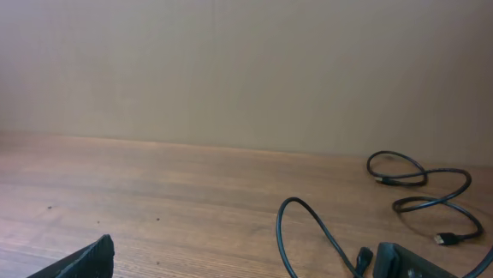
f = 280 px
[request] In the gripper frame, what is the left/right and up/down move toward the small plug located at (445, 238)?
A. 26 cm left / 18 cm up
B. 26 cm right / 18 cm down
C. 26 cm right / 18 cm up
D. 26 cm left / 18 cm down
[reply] B.
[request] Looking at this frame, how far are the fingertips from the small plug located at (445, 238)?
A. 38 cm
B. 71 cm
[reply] A.
